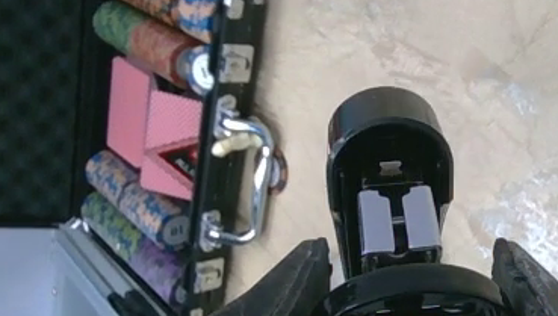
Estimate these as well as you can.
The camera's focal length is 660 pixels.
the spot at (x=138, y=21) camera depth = 58.7 cm.
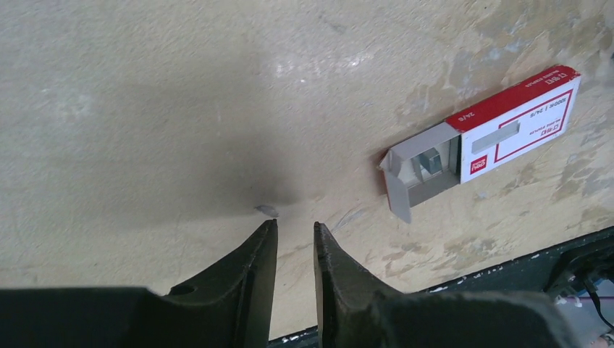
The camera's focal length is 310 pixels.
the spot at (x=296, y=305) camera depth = 22.5 cm.
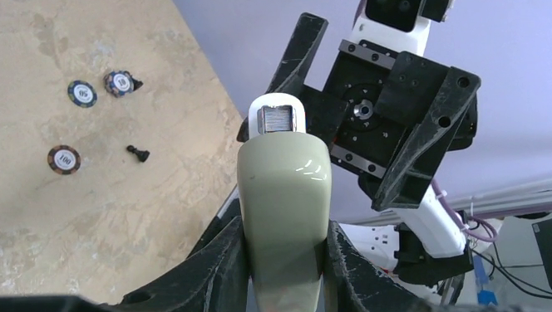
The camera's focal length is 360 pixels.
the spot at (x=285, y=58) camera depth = 26.4 cm.
